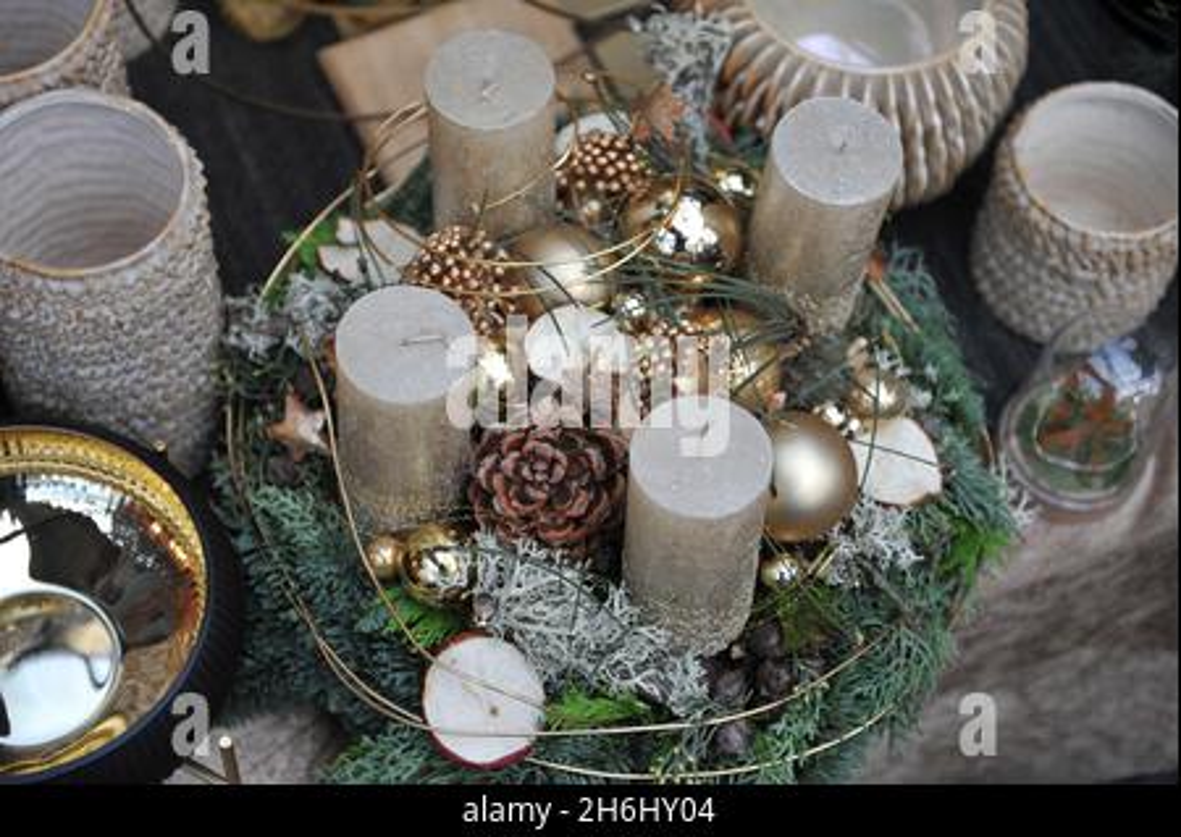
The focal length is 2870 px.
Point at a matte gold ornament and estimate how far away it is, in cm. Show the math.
Pixel: (809, 478)
Opposite edges: (804, 541), (812, 415)
Apparent size = sqrt((812 - 804)^2 + (541 - 415)^2) = 126 px
True size: about 5.5 cm
Distance from the camera = focal length * true size / apparent size = 2870 * 5.5 / 126 = 125.3 cm
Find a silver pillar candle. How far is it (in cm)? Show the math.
Pixel: (696, 518)
Opposite edges: (691, 649), (702, 400)
Apparent size = sqrt((702 - 691)^2 + (649 - 400)^2) = 249 px
True size: about 10.2 cm
Distance from the camera = focal length * true size / apparent size = 2870 * 10.2 / 249 = 117.6 cm
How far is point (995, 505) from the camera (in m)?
1.32
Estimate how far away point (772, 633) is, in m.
1.26
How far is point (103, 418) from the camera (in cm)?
129.2
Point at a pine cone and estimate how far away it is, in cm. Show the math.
Pixel: (552, 486)
Opposite edges: (473, 481), (625, 491)
Apparent size = sqrt((625 - 473)^2 + (491 - 481)^2) = 152 px
True size: about 6.6 cm
Distance from the camera = focal length * true size / apparent size = 2870 * 6.6 / 152 = 124.6 cm
